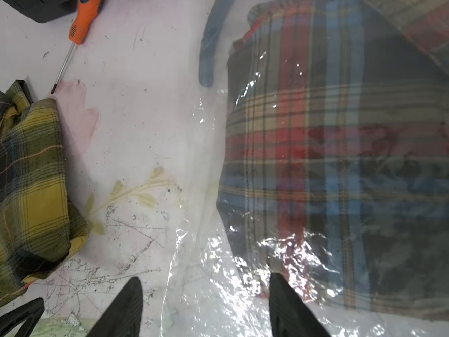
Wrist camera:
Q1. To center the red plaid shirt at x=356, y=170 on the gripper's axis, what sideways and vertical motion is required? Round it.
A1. right by 9 cm / up by 2 cm

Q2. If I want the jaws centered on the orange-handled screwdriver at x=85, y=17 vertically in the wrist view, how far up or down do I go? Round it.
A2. up by 11 cm

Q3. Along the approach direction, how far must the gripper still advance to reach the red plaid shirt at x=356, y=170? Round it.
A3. about 5 cm

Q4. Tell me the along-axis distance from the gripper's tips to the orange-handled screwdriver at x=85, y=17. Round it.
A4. about 27 cm

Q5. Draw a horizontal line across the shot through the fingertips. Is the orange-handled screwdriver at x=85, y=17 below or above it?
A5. above

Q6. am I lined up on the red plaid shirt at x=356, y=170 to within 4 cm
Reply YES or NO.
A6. NO

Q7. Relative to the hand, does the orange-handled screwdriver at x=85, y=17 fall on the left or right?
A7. left

